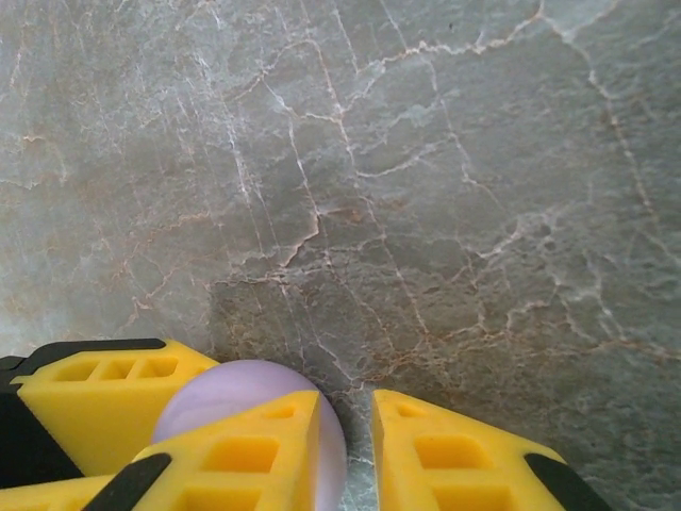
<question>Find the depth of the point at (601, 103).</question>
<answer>That's 0.060 m.</answer>
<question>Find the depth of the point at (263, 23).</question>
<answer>That's 0.094 m.</answer>
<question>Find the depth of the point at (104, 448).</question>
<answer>That's 0.111 m.</answer>
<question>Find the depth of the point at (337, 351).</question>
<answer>That's 0.104 m.</answer>
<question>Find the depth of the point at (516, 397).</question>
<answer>That's 0.079 m.</answer>
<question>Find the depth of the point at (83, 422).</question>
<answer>That's 0.109 m.</answer>
